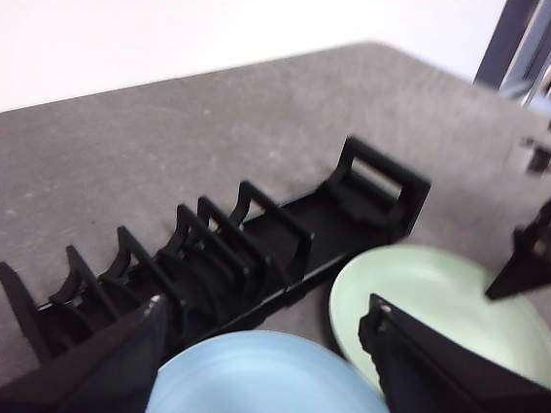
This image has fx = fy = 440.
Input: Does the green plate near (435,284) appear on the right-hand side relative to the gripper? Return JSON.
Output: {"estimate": true}
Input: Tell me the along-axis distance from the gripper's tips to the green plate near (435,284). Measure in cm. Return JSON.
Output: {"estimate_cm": 30.2}
